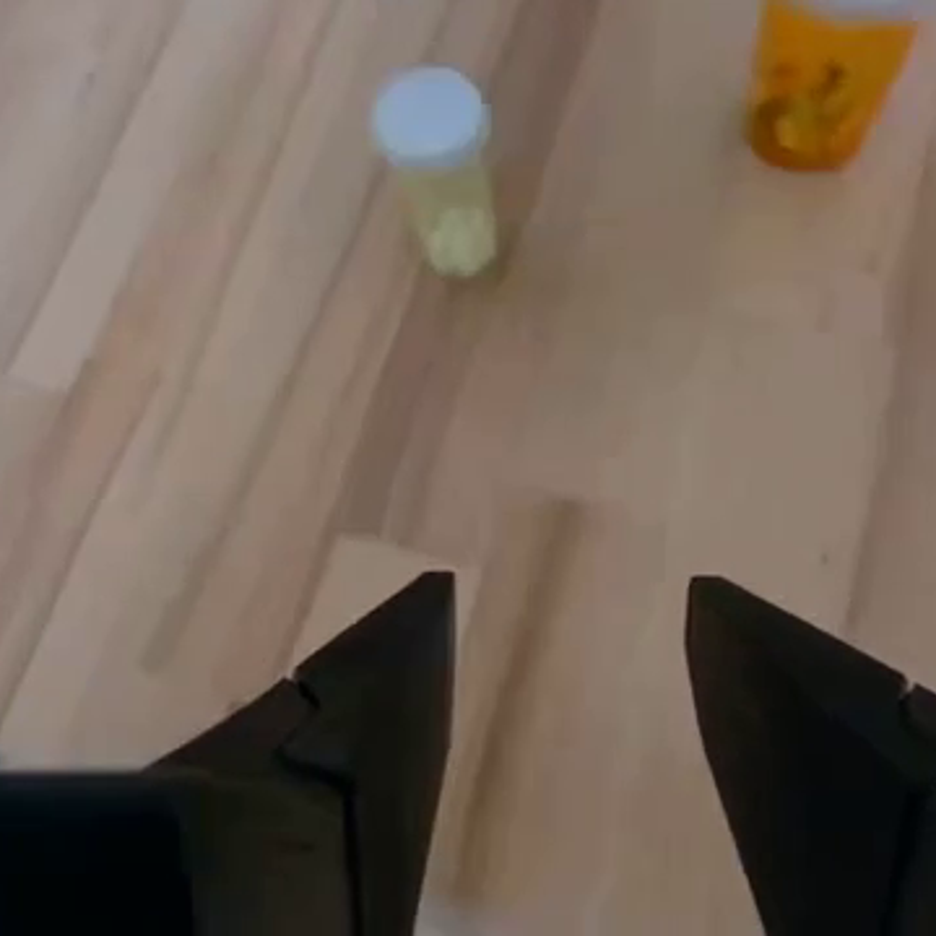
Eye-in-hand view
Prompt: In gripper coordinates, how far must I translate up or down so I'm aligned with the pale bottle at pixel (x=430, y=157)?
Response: You'd move 5.9 cm up.

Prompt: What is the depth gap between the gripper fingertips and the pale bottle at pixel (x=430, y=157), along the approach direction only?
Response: It's 11.7 cm.

